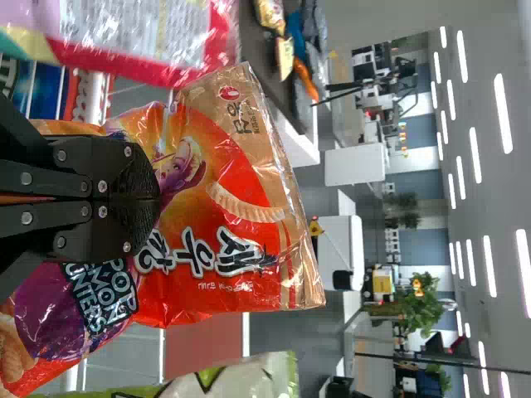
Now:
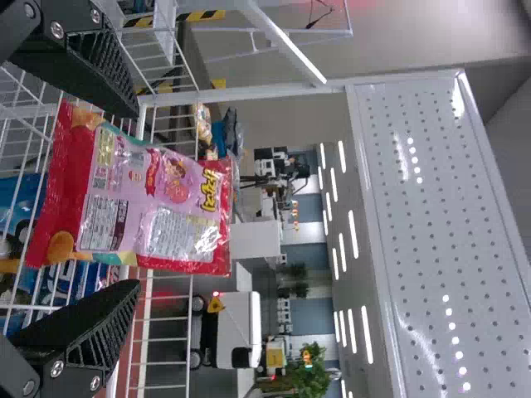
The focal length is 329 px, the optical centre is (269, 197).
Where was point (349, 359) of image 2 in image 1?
[467, 291]
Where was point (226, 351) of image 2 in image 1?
[327, 274]
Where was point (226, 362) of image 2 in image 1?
[329, 284]
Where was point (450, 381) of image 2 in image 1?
out of view
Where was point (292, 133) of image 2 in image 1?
[392, 20]
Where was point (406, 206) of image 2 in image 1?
out of view
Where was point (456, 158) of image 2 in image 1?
out of view
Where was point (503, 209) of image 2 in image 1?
out of view
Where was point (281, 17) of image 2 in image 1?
out of view
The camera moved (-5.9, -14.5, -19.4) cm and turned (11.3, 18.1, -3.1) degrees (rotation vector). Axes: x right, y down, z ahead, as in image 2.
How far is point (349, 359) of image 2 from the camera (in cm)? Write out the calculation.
Match in image 1: (467, 291)
Lens distortion: small
With the camera's turn undone = (467, 291) rotated by (-11.3, -18.1, 3.1) degrees = (347, 357)
Shift in x = 347 - 349 = -2 px, too small to triangulate
Depth by eye: about 730.1 cm
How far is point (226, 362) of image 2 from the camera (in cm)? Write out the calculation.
Match in image 1: (329, 284)
Lens distortion: small
With the camera's turn undone = (329, 284) rotated by (-11.3, -18.1, 3.1) degrees = (217, 359)
Shift in x = 217 - 226 = -9 px, too small to triangulate
Depth by eye: about 304.2 cm
